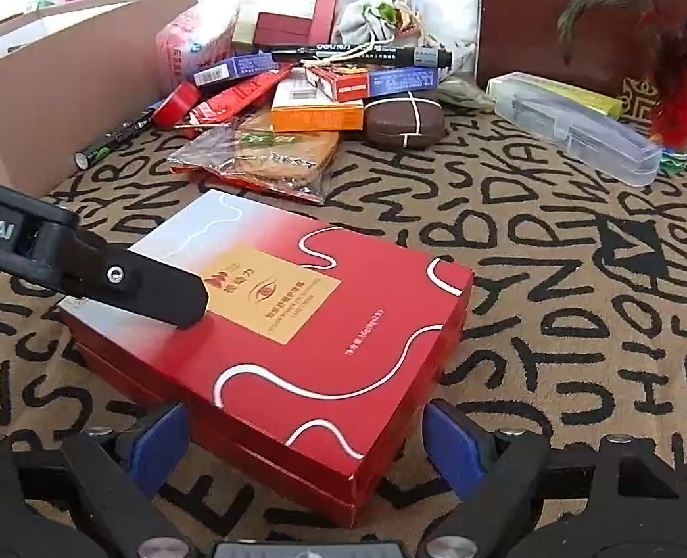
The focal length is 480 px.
Operator: Compute the depth of the cardboard box seen at x=33, y=80 in camera coordinates. [cm] Number only.
Robot: 29
Operator: Compute the depth of the red gift box seen at x=288, y=323 in camera coordinates. [cm] Number only.
Robot: 15
Operator: Compute the depth of the point at x=152, y=100 in camera coordinates. [cm] Number only.
Robot: 43
Operator: Compute the depth of the point at x=190, y=305 in camera coordinates. [cm] Number only.
Robot: 14
Operator: Compute the depth of the point at x=670, y=314 in camera coordinates. [cm] Number only.
Robot: 22
Operator: Compute the depth of the point at x=113, y=201 in camera coordinates. [cm] Number only.
Robot: 31
Operator: How far does the point at x=448, y=33 lie from the point of view of this shot, in cm? Number only.
Robot: 48
Operator: Please report the distance between the lens and the point at x=371, y=440. [cm] Number only.
Robot: 12
